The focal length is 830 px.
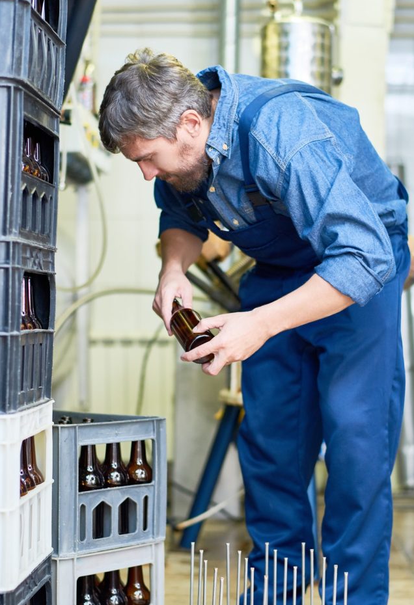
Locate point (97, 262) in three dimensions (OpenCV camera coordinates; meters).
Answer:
(-0.51, -0.18, 3.85)

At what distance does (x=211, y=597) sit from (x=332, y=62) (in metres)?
2.14

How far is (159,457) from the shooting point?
1.76 meters

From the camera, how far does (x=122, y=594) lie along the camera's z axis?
5.68 ft

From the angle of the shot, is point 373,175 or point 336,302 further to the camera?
point 373,175

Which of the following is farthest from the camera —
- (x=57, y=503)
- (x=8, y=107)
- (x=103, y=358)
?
(x=103, y=358)

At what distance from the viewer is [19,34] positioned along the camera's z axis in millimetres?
1315

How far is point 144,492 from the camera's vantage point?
1734 mm

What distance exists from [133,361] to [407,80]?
1.81 meters

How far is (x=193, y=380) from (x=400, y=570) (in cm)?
104

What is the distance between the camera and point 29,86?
4.40 ft

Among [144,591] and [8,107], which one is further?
[144,591]

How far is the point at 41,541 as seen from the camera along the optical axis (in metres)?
1.49

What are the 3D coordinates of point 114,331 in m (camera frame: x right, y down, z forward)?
(-0.43, 0.13, 3.83)

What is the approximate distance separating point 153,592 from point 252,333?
65 cm

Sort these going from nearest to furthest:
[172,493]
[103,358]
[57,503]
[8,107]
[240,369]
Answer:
[8,107], [57,503], [240,369], [172,493], [103,358]

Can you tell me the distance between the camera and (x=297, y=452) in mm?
1864

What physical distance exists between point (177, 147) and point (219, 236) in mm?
266

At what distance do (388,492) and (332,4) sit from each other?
2693mm

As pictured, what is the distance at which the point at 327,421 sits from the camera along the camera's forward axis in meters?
1.73

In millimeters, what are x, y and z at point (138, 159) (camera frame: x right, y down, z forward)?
(-132, -279, 1631)

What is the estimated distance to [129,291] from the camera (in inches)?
112

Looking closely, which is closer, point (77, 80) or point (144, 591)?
point (144, 591)
